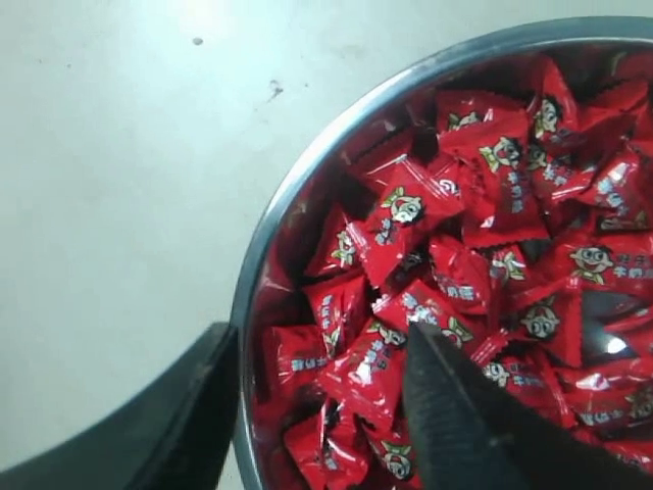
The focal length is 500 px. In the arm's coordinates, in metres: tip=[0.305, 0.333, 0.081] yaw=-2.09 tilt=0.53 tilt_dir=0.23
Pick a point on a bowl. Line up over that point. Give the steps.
Bowl: at (584, 45)
Going straight down, the gripper lands at: (390, 315)
Error right in the image ≈ 0.062 m
Error up in the image ≈ 0.091 m
Image right, in the arm's axes = (cos(yaw), sin(yaw)) = (cos(-2.09), sin(-2.09)) = (-0.496, -0.868)
Image up, in the arm's axes = (-sin(yaw), cos(yaw)) = (0.868, -0.496)
Move = error right × image right + error up × image up = 0.062 × (-0.496, -0.868) + 0.091 × (0.868, -0.496) = (0.048, -0.099) m
New position = tip + move = (0.305, 0.333) + (0.048, -0.099) = (0.353, 0.234) m
Length of the move = √(0.048² + (-0.099)²) = 0.110 m
Lined up before moving (within 0.02 m)? 0.110 ≥ 0.02, so no
